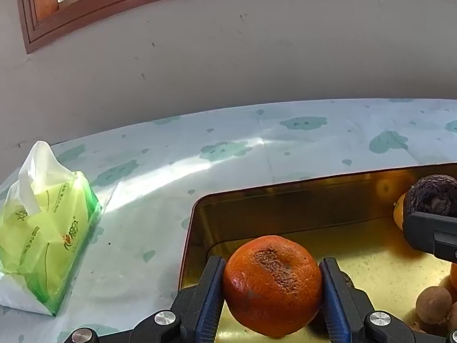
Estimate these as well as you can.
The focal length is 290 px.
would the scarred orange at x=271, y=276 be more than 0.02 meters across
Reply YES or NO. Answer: YES.
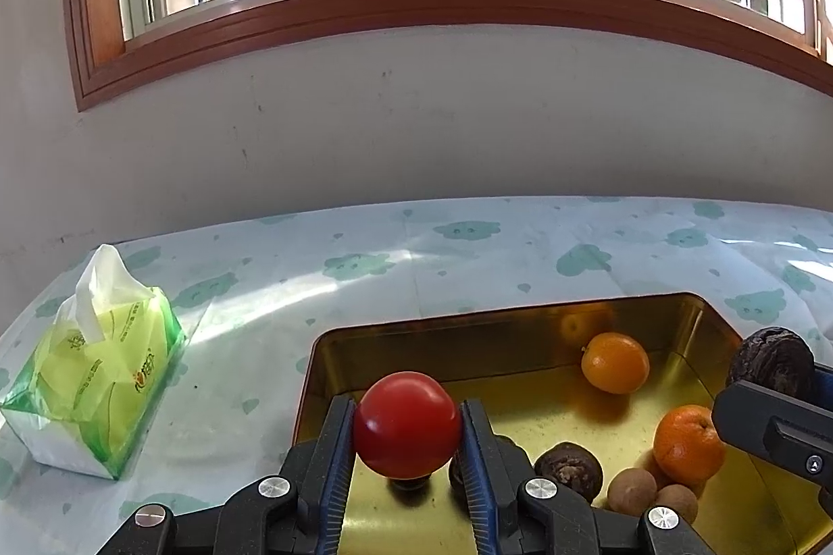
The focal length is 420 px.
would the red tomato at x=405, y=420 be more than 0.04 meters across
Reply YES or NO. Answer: NO.
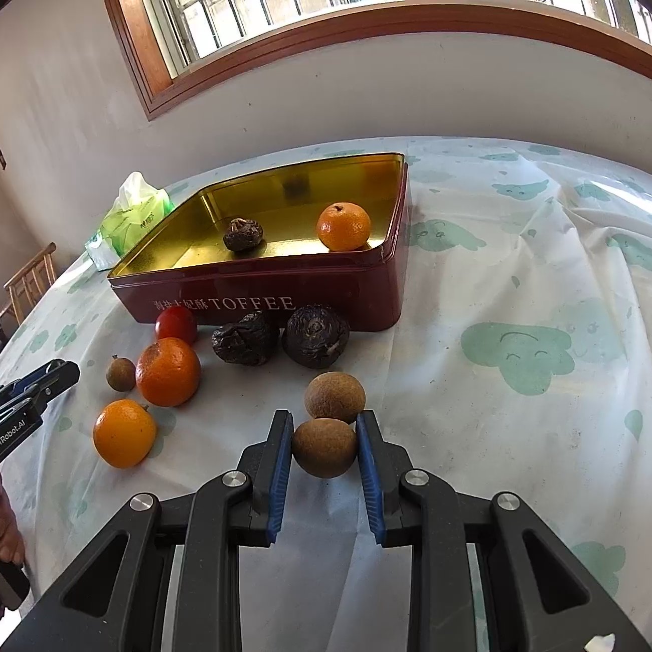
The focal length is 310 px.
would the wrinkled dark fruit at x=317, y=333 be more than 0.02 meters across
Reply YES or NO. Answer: YES.
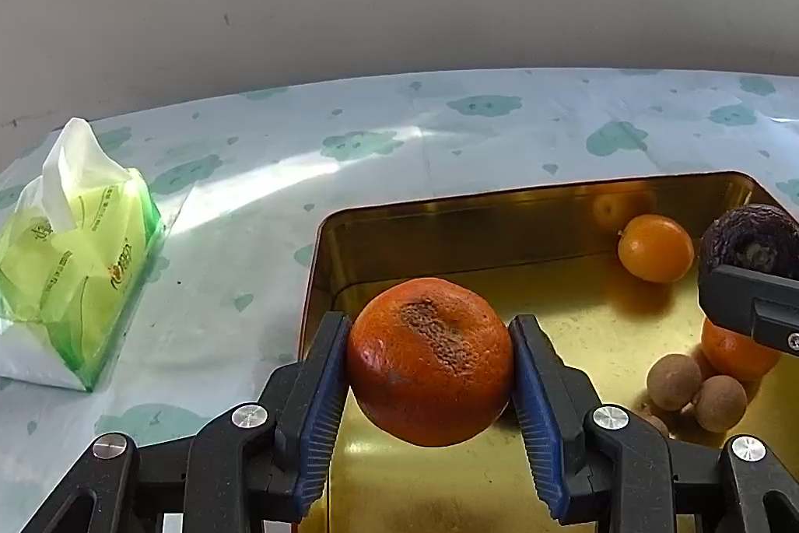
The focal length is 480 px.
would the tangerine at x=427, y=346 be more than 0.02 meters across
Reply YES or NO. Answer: YES.
